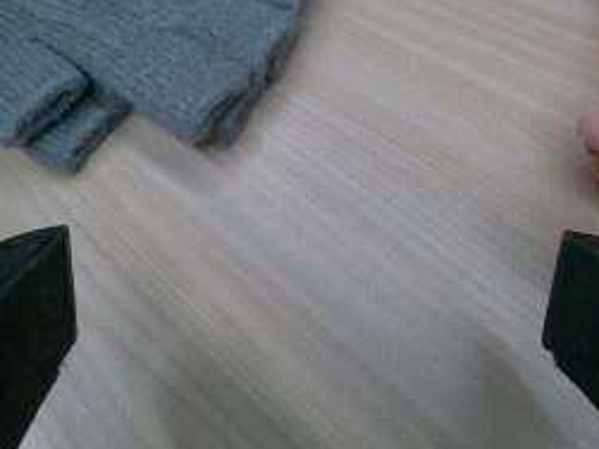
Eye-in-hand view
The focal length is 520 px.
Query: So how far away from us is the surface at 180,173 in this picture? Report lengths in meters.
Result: roughly 0.14 m
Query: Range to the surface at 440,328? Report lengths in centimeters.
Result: roughly 12 cm
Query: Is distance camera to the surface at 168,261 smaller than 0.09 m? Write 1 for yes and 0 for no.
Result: 0
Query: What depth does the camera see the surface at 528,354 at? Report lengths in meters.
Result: roughly 0.11 m
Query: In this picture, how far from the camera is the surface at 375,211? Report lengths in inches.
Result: roughly 5 in
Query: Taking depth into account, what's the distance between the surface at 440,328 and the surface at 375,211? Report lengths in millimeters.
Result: roughly 32 mm
